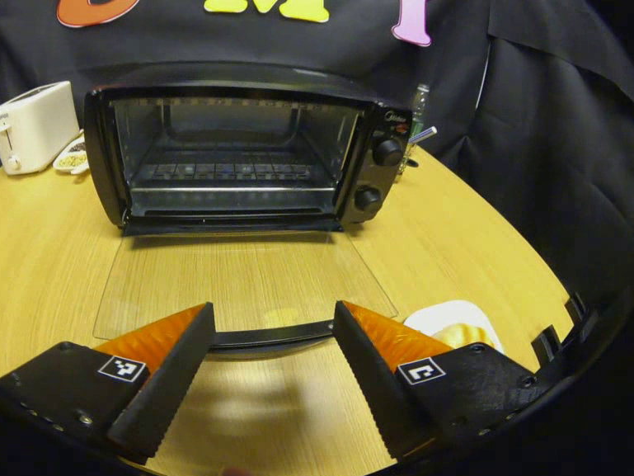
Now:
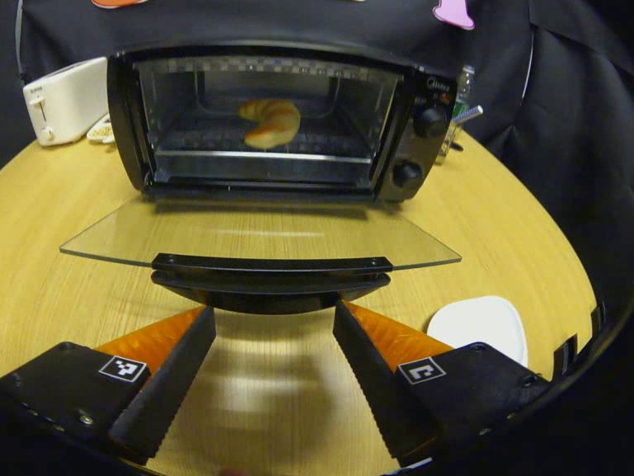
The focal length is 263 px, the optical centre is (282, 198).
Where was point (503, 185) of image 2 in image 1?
[459, 196]
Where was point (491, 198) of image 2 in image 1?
[448, 210]
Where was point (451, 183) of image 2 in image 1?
[408, 199]
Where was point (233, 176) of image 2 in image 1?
[206, 209]
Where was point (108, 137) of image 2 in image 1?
[76, 168]
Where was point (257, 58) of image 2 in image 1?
[226, 97]
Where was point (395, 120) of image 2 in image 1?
[355, 151]
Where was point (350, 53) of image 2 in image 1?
[313, 91]
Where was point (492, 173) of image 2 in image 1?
[448, 186]
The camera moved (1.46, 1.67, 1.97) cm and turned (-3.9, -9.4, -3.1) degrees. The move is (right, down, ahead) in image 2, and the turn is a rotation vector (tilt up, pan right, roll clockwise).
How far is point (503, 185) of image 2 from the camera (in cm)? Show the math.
Match in image 1: (459, 196)
Lens distortion: too large to triangulate
Depth by eye ~ 37.3 cm
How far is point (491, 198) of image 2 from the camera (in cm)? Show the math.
Match in image 1: (448, 210)
Lens distortion: too large to triangulate
Depth by eye ~ 33.6 cm
